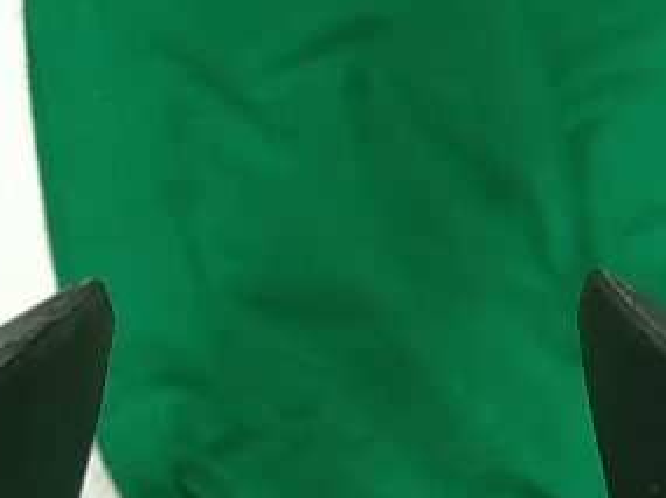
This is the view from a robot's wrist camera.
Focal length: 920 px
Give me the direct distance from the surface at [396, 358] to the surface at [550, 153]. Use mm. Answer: About 84 millimetres
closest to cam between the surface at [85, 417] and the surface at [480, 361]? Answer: The surface at [85, 417]
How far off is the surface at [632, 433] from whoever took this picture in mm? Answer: About 121 millimetres
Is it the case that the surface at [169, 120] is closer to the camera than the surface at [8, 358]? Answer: Nope
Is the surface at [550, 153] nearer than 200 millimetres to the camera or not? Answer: Nope
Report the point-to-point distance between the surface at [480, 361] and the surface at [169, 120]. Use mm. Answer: About 128 millimetres
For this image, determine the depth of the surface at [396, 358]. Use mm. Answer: About 306 millimetres
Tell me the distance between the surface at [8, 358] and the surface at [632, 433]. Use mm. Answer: About 79 millimetres
